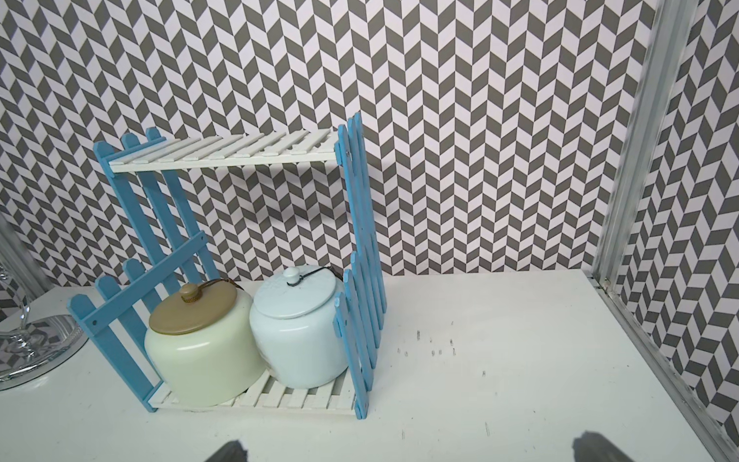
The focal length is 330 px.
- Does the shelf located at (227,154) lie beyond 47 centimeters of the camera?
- no
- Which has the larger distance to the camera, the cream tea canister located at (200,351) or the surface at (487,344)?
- The surface at (487,344) is more distant.
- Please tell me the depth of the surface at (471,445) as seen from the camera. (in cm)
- That's 34.5 centimeters.
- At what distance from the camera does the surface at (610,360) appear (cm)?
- Somewhere near 42.6 centimeters.
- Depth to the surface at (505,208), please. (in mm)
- Depth: 582 millimeters.
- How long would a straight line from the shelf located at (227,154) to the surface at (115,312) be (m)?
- Estimated: 0.227 meters.
